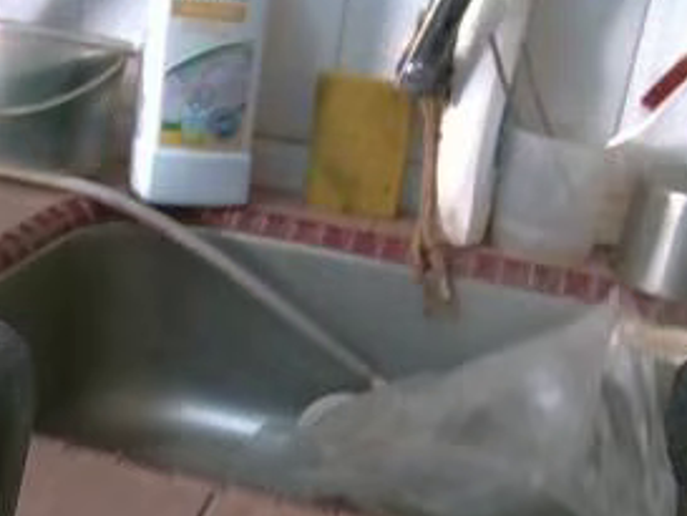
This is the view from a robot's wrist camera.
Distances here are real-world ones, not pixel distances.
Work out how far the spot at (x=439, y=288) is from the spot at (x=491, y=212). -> 59 millimetres
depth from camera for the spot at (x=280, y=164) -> 706 millimetres
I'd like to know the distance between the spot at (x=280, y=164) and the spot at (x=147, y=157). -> 111 millimetres
